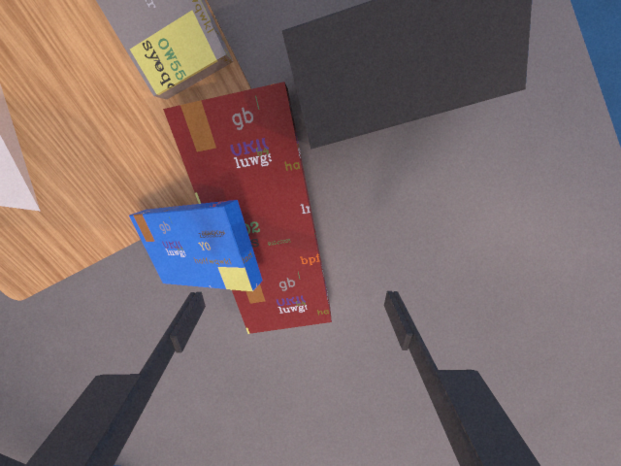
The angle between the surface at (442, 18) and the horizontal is 0°.
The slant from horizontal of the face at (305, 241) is 0°.
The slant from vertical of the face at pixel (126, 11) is 90°.
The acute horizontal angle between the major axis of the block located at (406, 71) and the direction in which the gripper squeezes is 15°.
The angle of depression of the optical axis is 68°.
